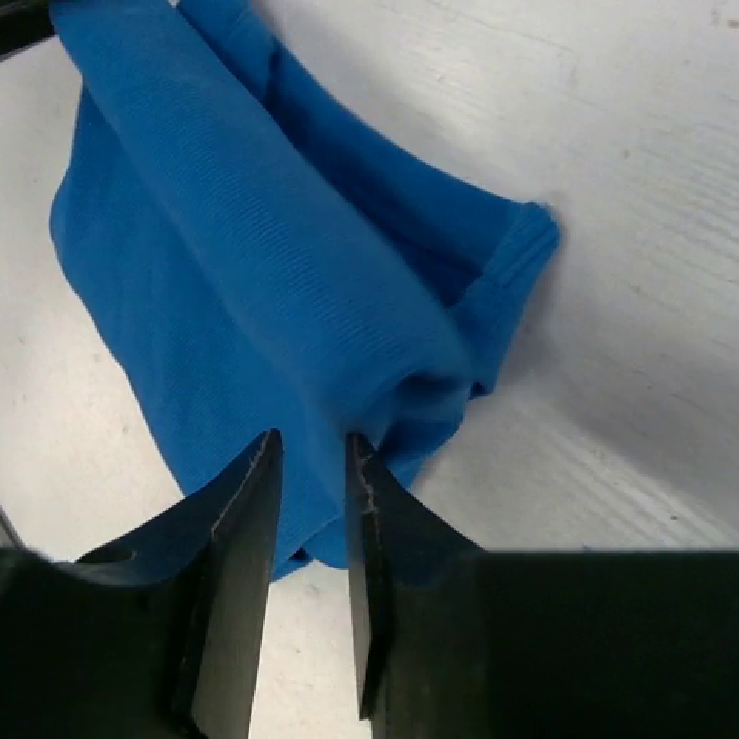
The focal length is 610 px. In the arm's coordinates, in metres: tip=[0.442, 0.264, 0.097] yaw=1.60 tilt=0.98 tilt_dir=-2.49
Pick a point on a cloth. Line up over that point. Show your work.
Cloth: at (273, 268)
Going straight down, the gripper lands at: (344, 436)
Error right in the picture ≈ -0.027 m
Error up in the picture ≈ 0.044 m
Picture right, in the arm's axes = (cos(yaw), sin(yaw)) = (cos(1.60), sin(1.60)) = (-0.029, 1.000)
Picture up, in the arm's axes = (-sin(yaw), cos(yaw)) = (-1.000, -0.029)
Move = error right × picture right + error up × picture up = -0.027 × (-0.029, 1.000) + 0.044 × (-1.000, -0.029) = (-0.043, -0.028) m
New position = tip + move = (0.442, 0.264) + (-0.043, -0.028) = (0.399, 0.236) m
Length of the move = √((-0.043)² + (-0.028)²) = 0.051 m
Lined up before moving (within 0.02 m)? 0.051 ≥ 0.02, so no
